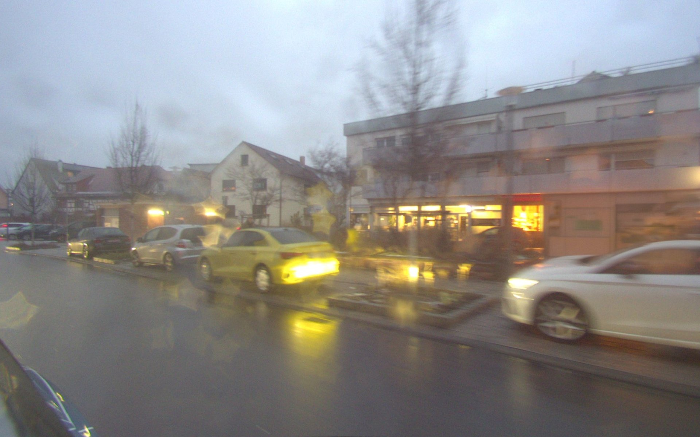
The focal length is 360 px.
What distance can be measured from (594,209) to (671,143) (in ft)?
16.4

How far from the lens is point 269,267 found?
25.4ft

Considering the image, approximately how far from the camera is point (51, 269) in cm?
1348

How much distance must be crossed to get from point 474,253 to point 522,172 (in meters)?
16.4

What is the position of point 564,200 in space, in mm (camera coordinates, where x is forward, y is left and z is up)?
(22000, -13336, 1012)

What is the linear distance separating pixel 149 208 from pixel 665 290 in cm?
2501

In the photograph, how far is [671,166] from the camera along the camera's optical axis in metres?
20.1

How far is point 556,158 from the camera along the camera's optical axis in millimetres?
23368

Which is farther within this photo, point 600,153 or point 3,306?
point 600,153

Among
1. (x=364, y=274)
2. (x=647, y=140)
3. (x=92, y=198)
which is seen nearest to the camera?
(x=364, y=274)

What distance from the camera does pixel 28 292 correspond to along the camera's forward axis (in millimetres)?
8461

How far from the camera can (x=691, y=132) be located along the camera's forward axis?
1866 centimetres

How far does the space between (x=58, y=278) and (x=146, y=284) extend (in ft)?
10.9

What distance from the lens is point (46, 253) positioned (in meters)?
21.7

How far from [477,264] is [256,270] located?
557 cm

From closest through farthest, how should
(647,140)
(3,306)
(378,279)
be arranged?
(3,306)
(378,279)
(647,140)

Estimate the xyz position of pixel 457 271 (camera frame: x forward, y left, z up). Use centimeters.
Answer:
(967, -301, -141)

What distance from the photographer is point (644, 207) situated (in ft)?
81.9

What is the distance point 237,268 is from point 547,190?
809 inches

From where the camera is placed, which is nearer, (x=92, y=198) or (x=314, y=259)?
(x=314, y=259)

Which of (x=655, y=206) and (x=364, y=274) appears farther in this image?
(x=655, y=206)

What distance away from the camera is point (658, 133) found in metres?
19.4

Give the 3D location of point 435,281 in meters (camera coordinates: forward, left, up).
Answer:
(9.59, -2.40, -1.65)
